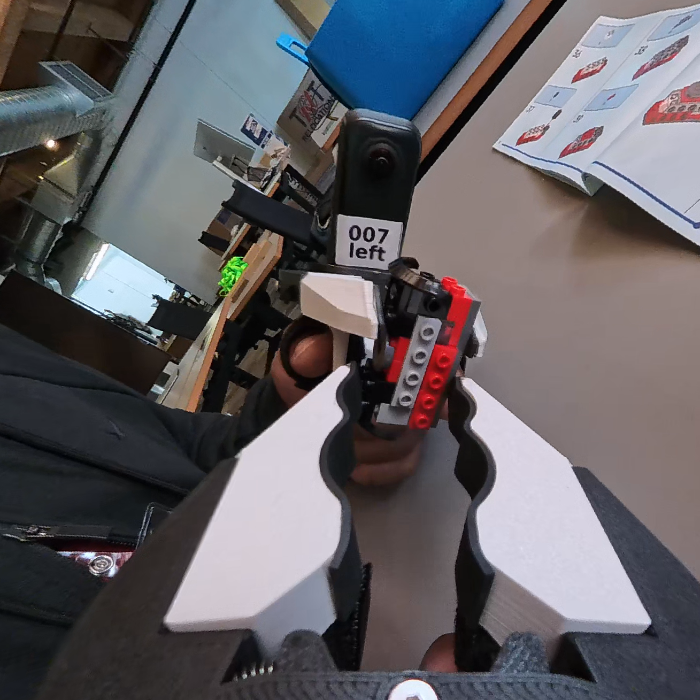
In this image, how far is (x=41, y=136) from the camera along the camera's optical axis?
4.797 metres

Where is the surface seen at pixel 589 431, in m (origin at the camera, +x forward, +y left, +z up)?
(0.177, -0.109, -0.039)

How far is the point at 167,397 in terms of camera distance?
7.260 feet

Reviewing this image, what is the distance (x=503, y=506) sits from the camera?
0.248 feet

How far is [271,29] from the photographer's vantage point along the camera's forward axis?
5.747 meters

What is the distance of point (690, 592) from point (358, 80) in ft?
3.972

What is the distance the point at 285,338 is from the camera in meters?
0.208

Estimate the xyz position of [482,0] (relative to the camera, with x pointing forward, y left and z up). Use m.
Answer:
(1.012, -0.298, 0.724)

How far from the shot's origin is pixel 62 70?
530.1 cm

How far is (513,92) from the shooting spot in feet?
1.561

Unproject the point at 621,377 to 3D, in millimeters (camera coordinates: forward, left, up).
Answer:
(179, -124, -14)

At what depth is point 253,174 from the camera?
176.19 inches

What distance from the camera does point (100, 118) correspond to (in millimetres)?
5785
